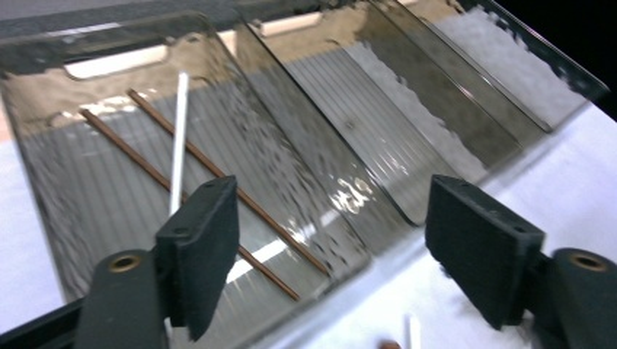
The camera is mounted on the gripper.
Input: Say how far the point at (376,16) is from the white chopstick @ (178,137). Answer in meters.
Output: 0.251
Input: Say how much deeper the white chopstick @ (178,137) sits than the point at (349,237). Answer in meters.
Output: 0.071
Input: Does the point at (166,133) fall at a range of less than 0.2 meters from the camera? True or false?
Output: False
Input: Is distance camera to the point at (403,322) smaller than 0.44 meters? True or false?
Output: True
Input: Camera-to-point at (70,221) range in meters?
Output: 0.211
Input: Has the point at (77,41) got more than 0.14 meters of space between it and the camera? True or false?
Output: True
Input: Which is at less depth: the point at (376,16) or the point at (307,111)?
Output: point at (307,111)
